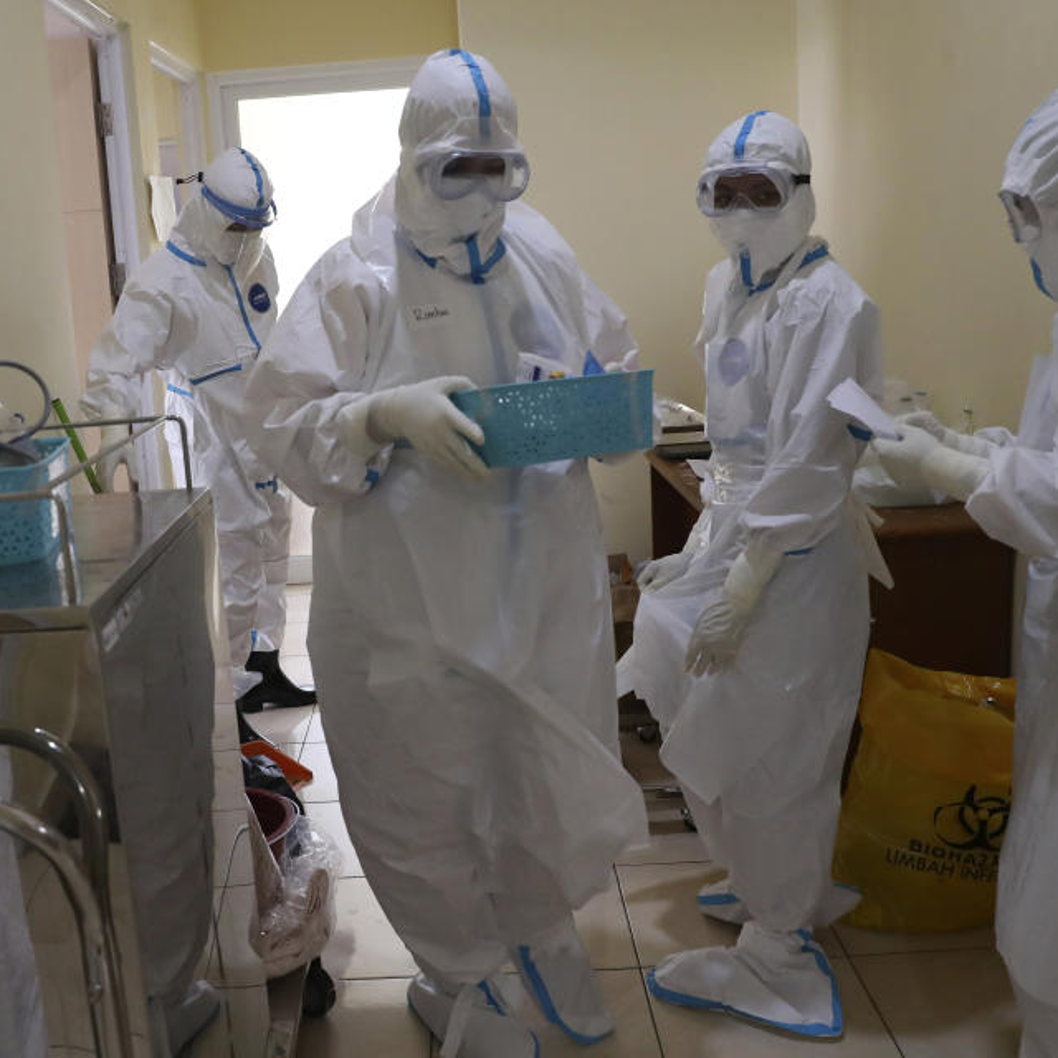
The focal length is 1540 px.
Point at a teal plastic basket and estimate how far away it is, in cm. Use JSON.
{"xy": [561, 417], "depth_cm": 229.3}
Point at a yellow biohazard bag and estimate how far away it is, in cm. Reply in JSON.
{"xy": [926, 799], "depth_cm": 286.7}
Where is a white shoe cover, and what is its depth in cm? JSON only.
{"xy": [757, 982], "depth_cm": 277.6}
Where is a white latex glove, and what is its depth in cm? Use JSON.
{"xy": [427, 422], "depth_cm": 224.2}
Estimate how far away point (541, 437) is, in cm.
229.4
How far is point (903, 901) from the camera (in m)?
2.958
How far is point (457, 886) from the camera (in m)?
2.540
